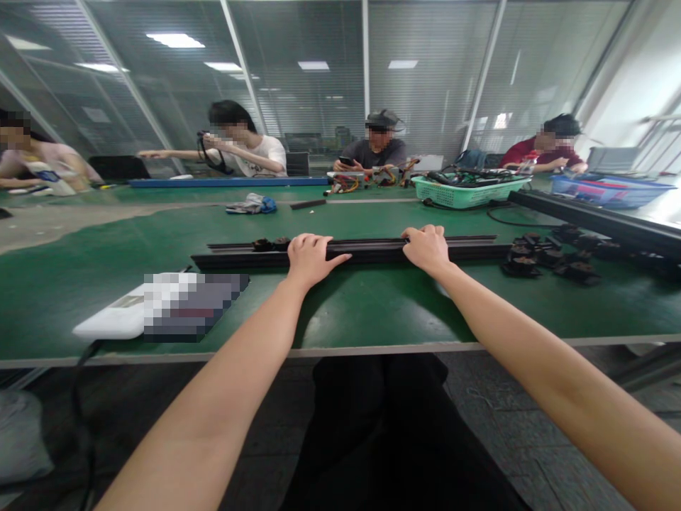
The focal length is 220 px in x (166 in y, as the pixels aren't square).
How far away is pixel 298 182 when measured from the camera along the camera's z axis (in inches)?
51.38

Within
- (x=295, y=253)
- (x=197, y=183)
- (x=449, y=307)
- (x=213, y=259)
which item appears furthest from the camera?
(x=197, y=183)

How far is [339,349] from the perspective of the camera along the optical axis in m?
0.262

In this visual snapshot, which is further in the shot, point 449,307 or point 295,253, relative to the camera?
point 295,253

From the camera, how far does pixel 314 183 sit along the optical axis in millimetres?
1277

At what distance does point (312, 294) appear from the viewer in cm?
36.8

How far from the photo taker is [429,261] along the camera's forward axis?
328 mm

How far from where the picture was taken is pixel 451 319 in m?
0.285

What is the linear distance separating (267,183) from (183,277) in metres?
1.099

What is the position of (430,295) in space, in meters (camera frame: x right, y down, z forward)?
(0.144, 0.085, 0.331)

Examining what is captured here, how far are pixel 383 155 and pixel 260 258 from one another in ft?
5.333

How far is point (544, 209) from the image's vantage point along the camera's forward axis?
586 millimetres

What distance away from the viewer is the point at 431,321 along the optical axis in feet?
0.941

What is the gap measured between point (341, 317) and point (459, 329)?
16.2 centimetres

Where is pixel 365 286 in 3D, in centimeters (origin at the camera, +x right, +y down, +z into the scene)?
(4.5, 7.2, 37.0)

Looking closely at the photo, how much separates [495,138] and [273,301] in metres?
6.865

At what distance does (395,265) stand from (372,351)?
0.698 feet

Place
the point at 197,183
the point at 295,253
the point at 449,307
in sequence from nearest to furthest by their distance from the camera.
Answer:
the point at 449,307 → the point at 295,253 → the point at 197,183

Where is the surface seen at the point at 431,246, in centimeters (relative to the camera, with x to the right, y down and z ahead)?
(15.0, -1.8, 34.4)

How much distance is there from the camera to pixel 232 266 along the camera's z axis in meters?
0.457

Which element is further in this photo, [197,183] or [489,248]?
[197,183]

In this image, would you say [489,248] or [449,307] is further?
[489,248]

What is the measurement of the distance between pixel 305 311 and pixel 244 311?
9.3cm
